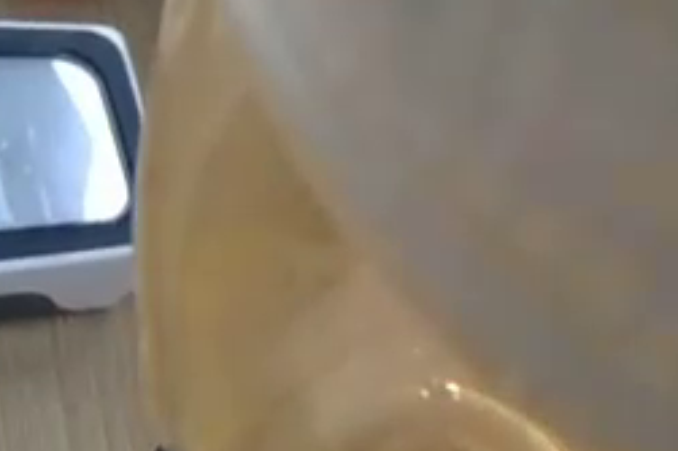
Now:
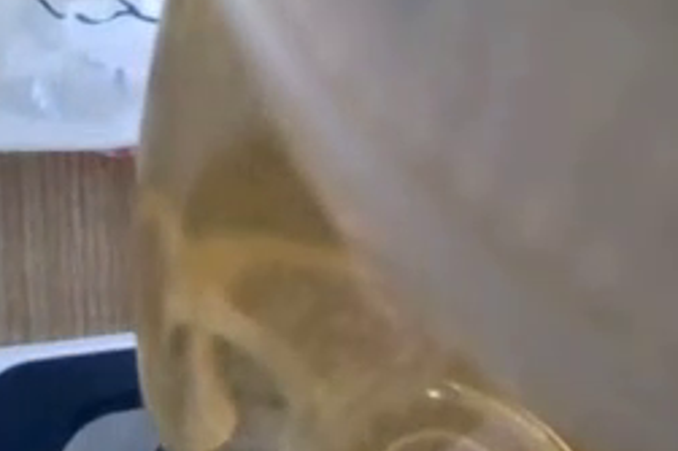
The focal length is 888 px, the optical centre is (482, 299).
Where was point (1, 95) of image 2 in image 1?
out of view
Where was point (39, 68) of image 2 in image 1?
out of view
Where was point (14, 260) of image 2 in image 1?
out of view
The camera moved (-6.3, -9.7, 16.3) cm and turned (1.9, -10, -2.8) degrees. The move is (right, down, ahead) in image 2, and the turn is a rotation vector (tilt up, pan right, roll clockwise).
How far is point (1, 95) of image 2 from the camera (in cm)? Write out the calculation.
Match in image 1: out of view, so can't triangulate
Depth by eye ≈ 18.7 cm
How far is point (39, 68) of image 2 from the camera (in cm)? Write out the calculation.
Match in image 1: out of view, so can't triangulate
Depth by eye ≈ 19.1 cm
